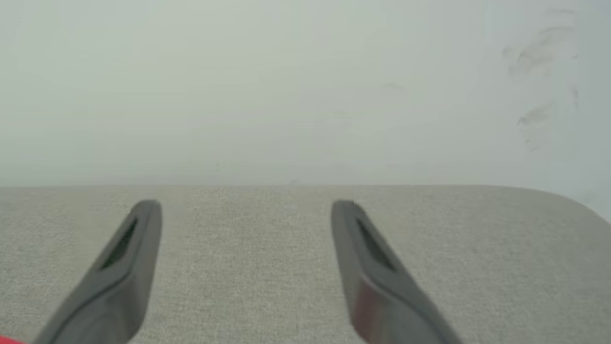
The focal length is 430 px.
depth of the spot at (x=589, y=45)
64cm.
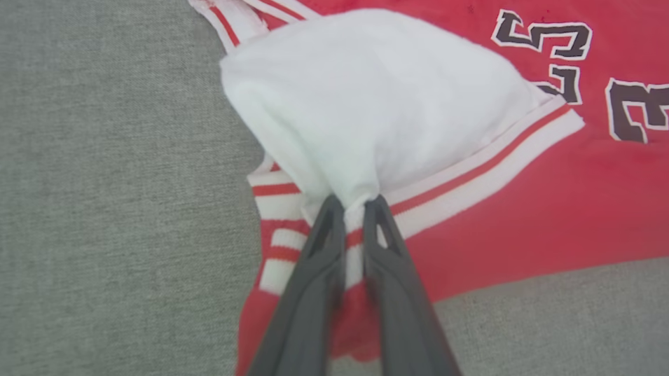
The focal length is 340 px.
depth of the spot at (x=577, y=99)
18cm.
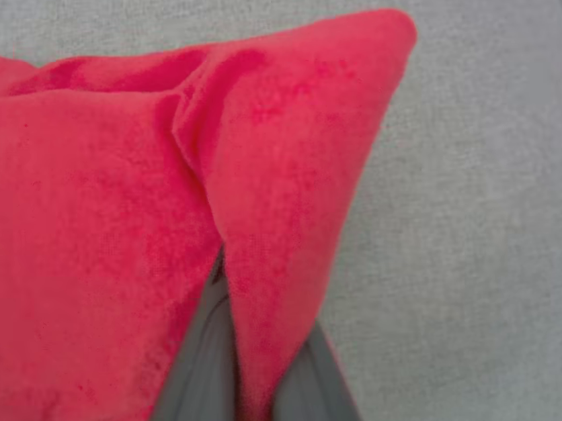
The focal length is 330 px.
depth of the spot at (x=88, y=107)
15cm.
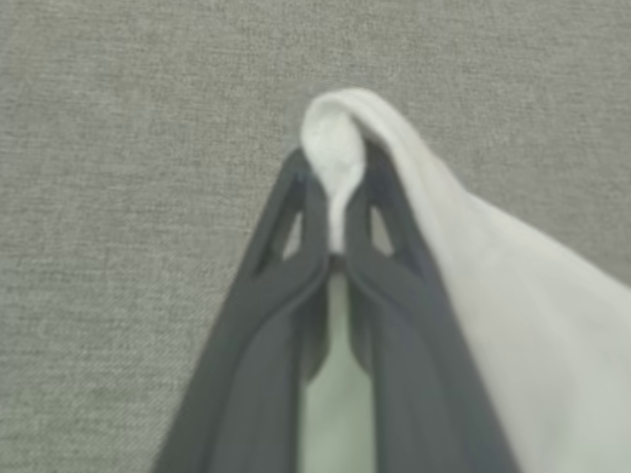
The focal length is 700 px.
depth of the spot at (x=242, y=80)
22cm.
